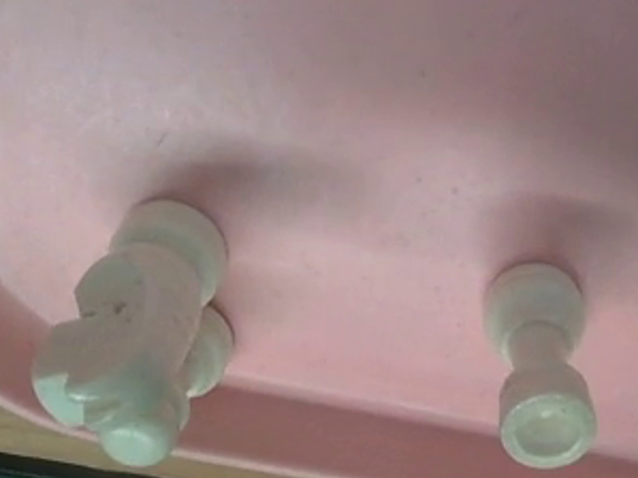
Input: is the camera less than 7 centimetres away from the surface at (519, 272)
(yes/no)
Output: no
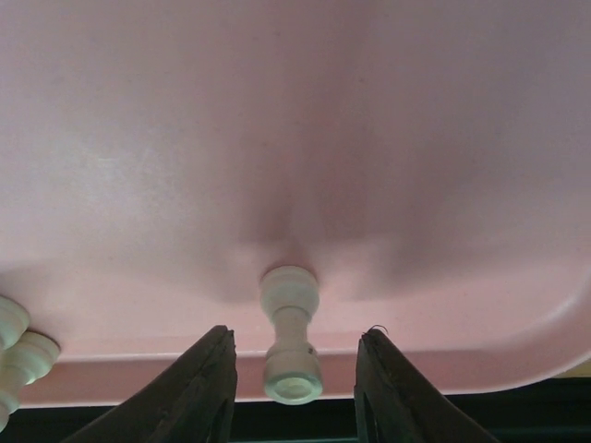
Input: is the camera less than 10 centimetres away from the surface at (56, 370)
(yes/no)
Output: no
